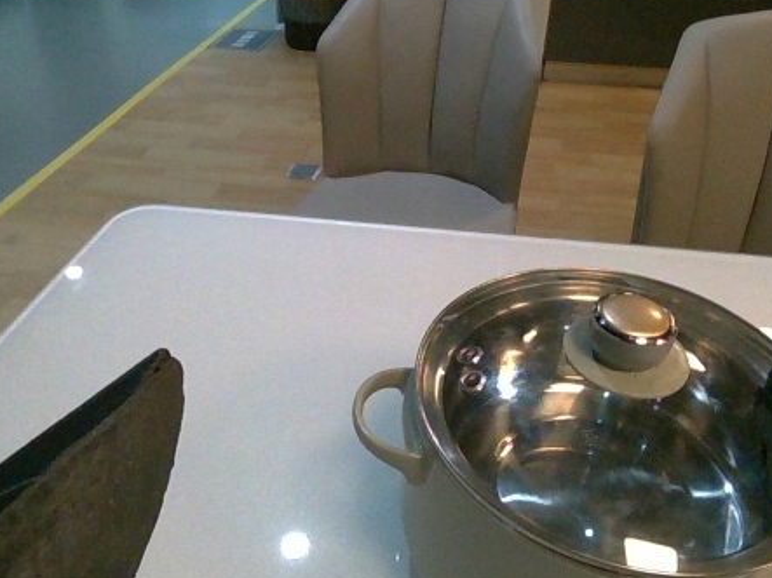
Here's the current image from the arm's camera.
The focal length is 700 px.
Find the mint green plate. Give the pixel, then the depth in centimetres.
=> No mint green plate in view, so I can't say.
Quick one: gripper-relative move to the pot located at <492, 556>, all three components?
=> 3.4 cm right, then 23.5 cm down, then 13.7 cm forward.
